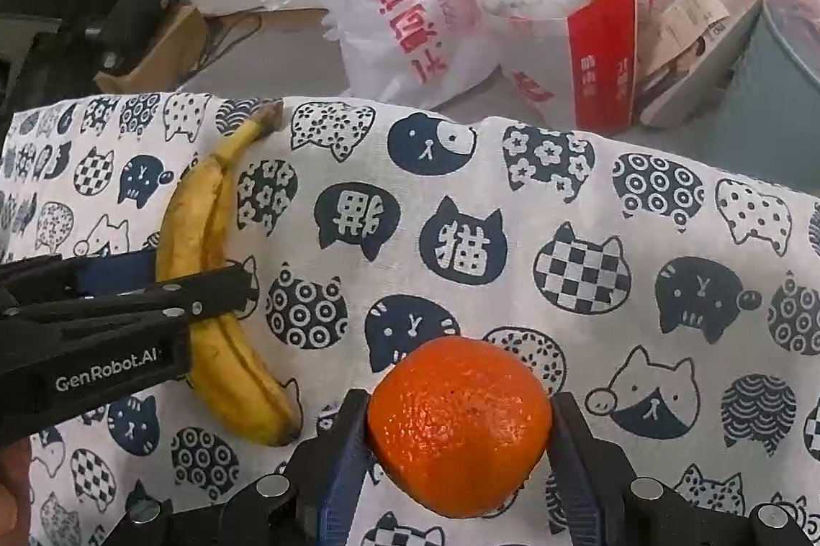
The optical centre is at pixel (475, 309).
**Question:** in camera coordinates (x right, y down, z forward), what is the position of the banana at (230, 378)? use millimeters.
**Answer:** (-90, 33, 158)

